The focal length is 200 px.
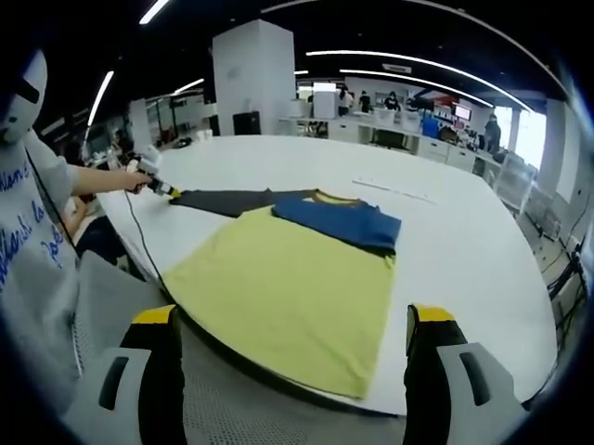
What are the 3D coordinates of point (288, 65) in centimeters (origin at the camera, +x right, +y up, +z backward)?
(-9.1, 276.6, -261.3)

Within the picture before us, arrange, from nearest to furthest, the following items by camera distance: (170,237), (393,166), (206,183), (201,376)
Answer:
(201,376)
(170,237)
(206,183)
(393,166)

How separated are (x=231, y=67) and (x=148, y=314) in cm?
353.0

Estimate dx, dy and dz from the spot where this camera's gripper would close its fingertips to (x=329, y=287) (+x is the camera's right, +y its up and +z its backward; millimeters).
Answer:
(44, -43, -158)

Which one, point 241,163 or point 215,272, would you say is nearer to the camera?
point 215,272

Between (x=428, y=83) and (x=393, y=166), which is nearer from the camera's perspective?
(x=393, y=166)

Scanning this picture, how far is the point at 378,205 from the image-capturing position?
0.487m

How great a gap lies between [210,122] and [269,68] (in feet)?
5.355

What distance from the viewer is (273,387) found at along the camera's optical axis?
17.7 centimetres

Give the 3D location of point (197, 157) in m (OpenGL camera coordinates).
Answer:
(-0.556, 0.384, -0.994)

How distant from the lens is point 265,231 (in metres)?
0.407

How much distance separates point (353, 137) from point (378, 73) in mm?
5058

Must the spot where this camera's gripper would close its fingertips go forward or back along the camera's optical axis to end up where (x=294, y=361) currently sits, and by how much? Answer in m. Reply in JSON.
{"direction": "forward", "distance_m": 0.067}

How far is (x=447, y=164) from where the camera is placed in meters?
1.725

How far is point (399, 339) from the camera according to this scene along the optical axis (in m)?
0.202

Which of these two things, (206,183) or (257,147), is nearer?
(206,183)

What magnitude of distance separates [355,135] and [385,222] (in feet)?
7.190

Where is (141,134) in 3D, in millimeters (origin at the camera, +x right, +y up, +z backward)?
(-4936, 2883, -4474)

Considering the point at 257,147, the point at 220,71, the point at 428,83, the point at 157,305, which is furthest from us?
the point at 428,83

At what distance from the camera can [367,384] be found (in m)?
0.157

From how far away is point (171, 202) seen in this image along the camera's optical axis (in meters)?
0.544

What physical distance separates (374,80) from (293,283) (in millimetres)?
7338

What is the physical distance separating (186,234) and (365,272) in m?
0.389

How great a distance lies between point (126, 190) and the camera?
40.2 cm

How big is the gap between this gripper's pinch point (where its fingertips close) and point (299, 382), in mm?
136

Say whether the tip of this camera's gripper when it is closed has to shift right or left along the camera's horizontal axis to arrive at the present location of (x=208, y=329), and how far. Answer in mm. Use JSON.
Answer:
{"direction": "left", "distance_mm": 130}

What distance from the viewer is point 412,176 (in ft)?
2.182
